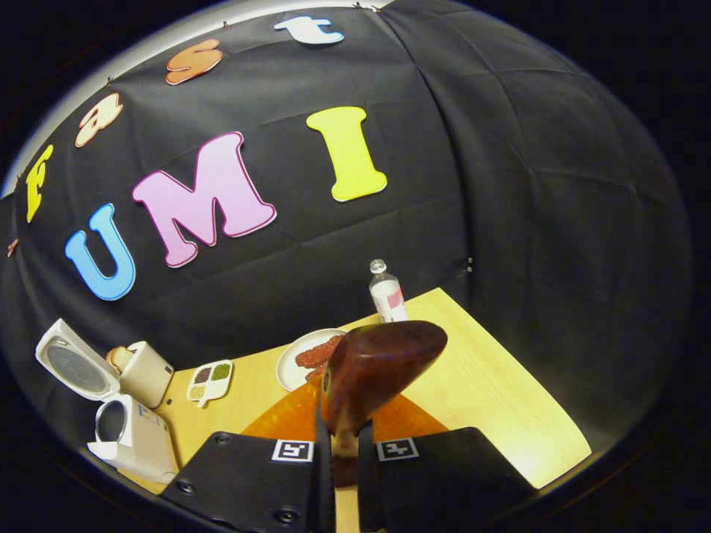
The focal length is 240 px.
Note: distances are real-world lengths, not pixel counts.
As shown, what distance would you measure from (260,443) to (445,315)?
49.0cm

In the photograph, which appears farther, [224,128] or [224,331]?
[224,331]

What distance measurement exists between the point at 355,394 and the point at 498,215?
2.450ft

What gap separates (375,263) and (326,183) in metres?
0.284

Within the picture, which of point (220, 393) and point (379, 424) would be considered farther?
point (220, 393)

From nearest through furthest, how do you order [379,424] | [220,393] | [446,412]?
[379,424] → [446,412] → [220,393]

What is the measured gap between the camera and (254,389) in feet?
1.454

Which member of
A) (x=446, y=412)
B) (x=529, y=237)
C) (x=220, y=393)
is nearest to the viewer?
(x=446, y=412)

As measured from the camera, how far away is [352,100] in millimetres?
485

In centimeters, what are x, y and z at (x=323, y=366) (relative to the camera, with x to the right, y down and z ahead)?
(-6.5, 23.8, 45.5)

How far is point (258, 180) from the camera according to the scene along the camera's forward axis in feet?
1.688

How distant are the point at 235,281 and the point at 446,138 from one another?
0.786 meters

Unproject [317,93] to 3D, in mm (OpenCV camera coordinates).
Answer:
(-89, -516, 458)

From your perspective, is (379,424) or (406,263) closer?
(379,424)

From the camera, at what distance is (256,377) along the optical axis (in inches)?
18.99

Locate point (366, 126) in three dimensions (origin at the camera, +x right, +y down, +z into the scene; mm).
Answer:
(37, -419, 528)

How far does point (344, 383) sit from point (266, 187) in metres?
0.571

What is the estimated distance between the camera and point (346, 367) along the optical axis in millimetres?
67

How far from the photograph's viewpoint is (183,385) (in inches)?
19.25

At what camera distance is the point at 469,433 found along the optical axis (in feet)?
0.202

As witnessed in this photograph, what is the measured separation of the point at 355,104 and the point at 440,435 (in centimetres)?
70.6

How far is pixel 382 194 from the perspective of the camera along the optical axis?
60.9cm

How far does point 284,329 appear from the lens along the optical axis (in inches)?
27.09
